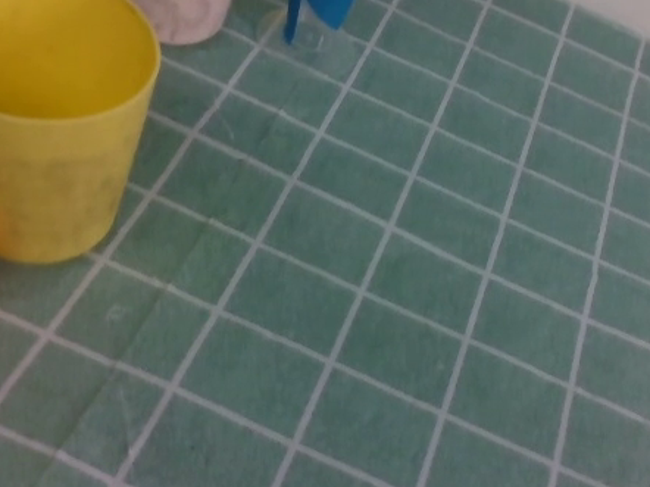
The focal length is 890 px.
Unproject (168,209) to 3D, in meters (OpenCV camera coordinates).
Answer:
(-0.066, -0.014, 0.377)

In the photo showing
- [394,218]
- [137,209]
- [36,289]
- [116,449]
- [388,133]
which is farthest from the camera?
[388,133]

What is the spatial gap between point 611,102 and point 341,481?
1.016 feet

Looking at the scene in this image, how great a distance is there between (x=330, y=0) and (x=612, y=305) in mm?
200

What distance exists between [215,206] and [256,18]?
0.138 m

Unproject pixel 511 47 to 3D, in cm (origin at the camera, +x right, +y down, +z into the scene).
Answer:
(10.9, -11.5, 52.8)

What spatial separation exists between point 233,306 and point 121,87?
93mm

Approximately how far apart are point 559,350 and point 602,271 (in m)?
0.061

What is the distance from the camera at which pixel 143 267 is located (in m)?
0.355

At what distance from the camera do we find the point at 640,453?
0.363 meters

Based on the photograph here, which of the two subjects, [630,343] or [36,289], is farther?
[630,343]

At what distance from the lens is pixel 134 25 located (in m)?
0.325

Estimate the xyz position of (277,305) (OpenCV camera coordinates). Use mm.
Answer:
(-19, 25, 360)

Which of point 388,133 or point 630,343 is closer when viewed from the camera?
point 630,343

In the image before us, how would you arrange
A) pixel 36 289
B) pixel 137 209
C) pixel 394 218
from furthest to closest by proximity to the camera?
1. pixel 394 218
2. pixel 137 209
3. pixel 36 289

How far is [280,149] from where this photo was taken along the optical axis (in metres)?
0.419

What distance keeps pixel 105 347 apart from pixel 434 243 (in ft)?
0.520

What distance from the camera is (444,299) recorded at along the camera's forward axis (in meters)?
0.388

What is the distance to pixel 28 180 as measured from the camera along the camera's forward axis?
29.6cm

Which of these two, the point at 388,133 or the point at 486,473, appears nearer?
the point at 486,473

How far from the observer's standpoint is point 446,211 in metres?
0.424

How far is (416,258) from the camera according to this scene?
39.9cm

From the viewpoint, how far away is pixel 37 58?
348 mm
